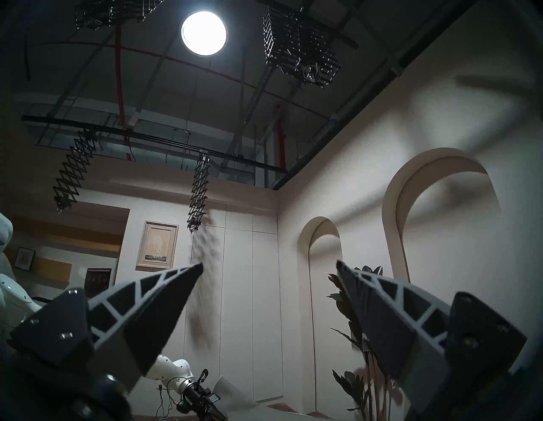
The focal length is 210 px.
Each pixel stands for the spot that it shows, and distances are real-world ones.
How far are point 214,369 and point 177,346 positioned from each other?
0.493 meters

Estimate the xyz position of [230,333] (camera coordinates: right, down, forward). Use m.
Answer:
(-0.451, 1.437, 2.324)

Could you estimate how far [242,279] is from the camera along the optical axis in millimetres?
2636

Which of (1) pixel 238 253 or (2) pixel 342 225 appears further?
(1) pixel 238 253

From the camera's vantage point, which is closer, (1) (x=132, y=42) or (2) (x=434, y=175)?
(2) (x=434, y=175)

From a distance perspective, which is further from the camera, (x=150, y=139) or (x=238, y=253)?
(x=238, y=253)

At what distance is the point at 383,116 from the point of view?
1699mm

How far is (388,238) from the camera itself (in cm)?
151.8

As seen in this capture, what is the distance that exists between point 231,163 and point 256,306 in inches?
150.57

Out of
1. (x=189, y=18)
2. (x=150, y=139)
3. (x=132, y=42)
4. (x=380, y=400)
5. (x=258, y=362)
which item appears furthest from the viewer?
(x=132, y=42)

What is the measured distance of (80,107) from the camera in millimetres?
3682

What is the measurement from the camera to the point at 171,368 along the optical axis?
2.036 ft

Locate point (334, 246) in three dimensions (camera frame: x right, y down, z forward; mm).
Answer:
(741, 402, 2295)

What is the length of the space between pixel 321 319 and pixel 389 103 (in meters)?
2.301

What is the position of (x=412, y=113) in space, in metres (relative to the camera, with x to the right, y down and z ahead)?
(1.116, -0.755, 1.430)

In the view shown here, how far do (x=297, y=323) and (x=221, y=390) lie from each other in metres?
1.112

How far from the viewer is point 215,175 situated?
529.7 centimetres

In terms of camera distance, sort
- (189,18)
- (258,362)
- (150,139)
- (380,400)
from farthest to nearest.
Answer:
(258,362) > (150,139) > (189,18) > (380,400)

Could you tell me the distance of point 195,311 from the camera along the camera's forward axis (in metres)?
2.257

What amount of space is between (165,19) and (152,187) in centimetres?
251.0

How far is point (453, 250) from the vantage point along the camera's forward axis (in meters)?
1.201

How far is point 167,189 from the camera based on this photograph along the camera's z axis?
2630 mm

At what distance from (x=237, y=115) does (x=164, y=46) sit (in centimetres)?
188.8
